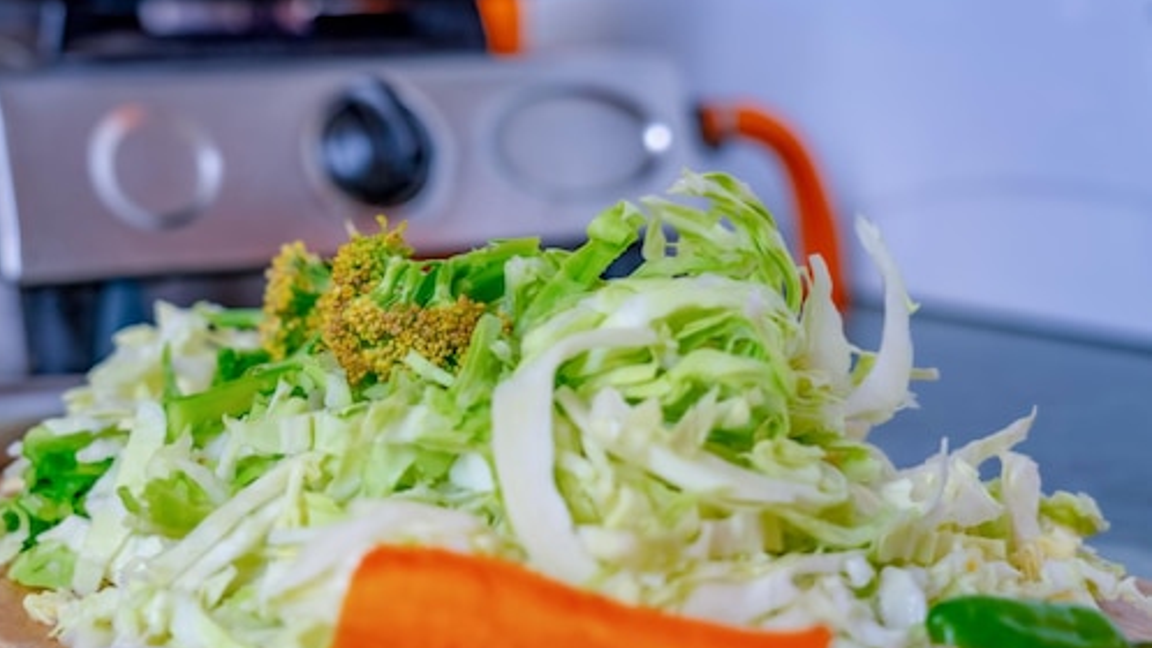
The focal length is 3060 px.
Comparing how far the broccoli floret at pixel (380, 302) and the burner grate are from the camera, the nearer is the broccoli floret.
